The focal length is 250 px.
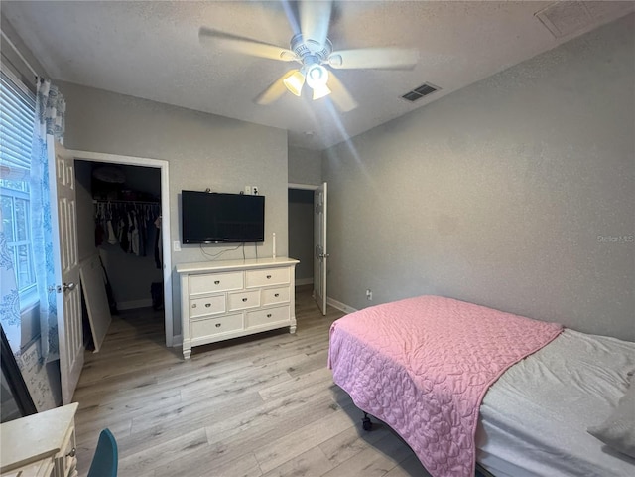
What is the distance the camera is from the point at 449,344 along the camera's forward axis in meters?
1.55

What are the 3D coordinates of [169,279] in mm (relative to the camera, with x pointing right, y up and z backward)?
(-1620, -450, -2760)

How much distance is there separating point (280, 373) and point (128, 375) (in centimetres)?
136

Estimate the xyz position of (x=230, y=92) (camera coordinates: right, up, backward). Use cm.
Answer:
(-83, 140, -243)

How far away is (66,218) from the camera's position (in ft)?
6.66

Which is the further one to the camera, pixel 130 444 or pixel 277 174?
pixel 277 174

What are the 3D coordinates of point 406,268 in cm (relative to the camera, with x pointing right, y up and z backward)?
(105, -36, -299)

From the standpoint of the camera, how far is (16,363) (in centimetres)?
131

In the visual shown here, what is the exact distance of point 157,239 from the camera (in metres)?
4.07

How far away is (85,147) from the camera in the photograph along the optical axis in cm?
237

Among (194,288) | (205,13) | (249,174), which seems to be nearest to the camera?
(205,13)

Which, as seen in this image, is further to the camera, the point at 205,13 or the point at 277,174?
the point at 277,174

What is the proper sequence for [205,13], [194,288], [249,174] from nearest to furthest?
1. [205,13]
2. [194,288]
3. [249,174]

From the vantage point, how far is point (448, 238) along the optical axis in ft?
8.31

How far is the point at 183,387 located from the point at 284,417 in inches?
37.3

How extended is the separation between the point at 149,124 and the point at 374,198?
106 inches

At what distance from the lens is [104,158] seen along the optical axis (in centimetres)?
243

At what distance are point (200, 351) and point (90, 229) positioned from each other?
2365mm

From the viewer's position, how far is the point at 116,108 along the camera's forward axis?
8.11 feet

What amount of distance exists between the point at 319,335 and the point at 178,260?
6.11ft

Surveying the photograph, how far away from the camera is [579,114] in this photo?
1.74 metres

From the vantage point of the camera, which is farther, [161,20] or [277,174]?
[277,174]

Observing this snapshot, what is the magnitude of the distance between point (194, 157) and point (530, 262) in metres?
3.36
